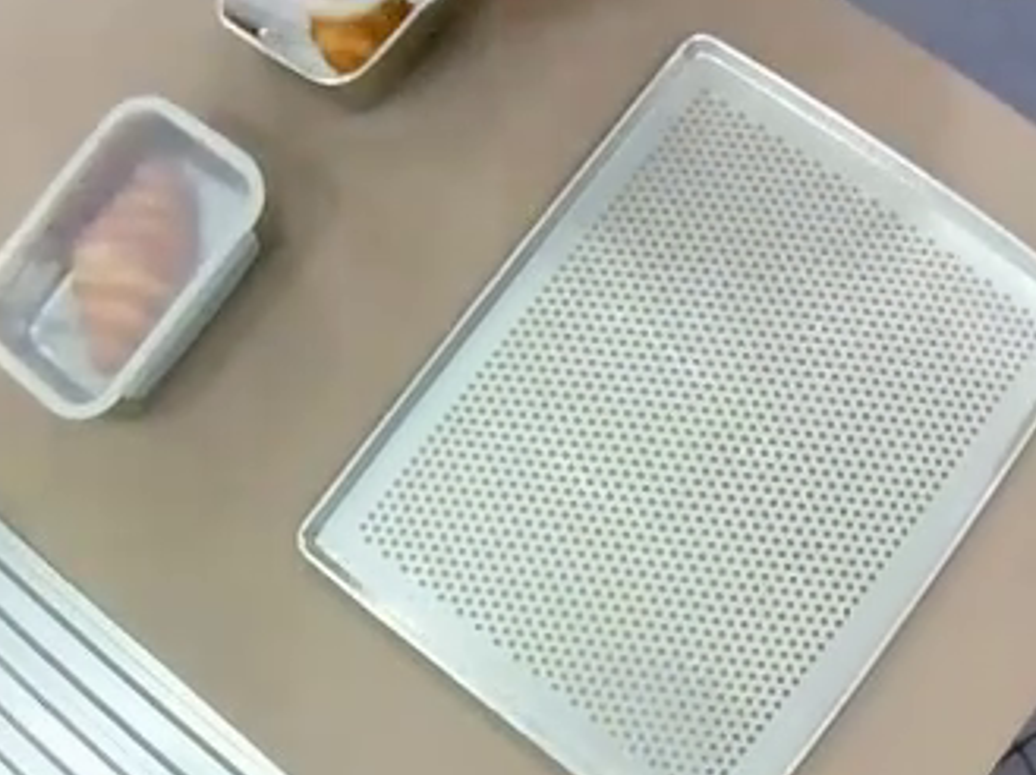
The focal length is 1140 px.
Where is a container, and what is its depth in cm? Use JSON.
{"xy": [140, 244], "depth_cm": 70.4}
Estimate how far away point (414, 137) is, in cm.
70.1
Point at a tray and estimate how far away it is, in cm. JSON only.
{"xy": [719, 420], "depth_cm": 64.2}
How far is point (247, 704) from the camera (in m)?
0.672
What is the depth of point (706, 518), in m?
0.636
